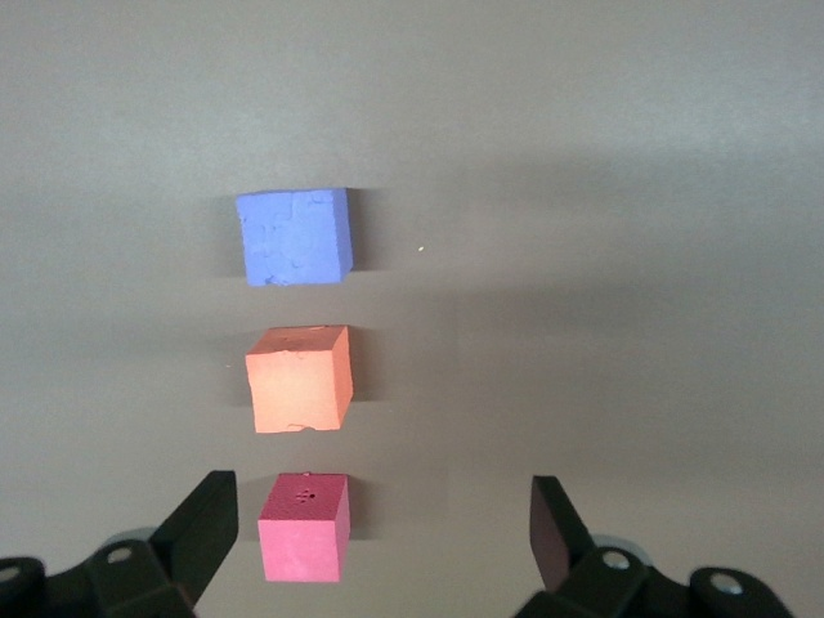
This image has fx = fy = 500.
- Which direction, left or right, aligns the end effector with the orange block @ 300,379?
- Left
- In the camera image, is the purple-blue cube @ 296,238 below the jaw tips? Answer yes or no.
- No
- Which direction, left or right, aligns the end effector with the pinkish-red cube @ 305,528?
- Left
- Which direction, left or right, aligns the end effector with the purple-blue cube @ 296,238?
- Left
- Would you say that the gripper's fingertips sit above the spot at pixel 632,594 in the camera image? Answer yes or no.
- Yes
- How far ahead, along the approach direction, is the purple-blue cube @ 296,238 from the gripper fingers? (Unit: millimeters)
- Approximately 163 mm
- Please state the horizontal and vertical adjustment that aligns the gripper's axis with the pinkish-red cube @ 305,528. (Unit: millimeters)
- 75 mm to the left and 121 mm down
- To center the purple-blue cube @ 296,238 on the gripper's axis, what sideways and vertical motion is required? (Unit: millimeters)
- 66 mm to the left and 97 mm up
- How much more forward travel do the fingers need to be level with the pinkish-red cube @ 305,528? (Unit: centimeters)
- Approximately 20.7 cm
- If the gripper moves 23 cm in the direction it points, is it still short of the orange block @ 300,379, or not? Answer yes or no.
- No
